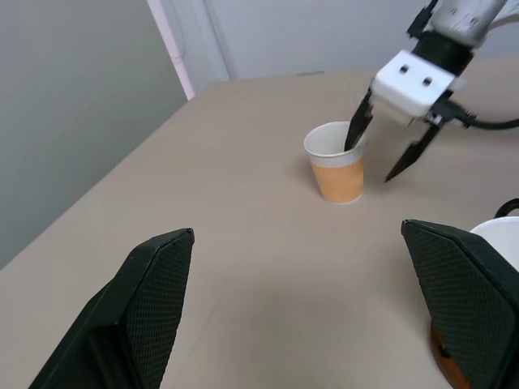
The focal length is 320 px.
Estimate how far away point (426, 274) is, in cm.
9.1
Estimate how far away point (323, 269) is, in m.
0.337
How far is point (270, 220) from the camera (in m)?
0.410
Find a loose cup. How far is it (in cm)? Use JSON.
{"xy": [336, 161], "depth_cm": 35.4}
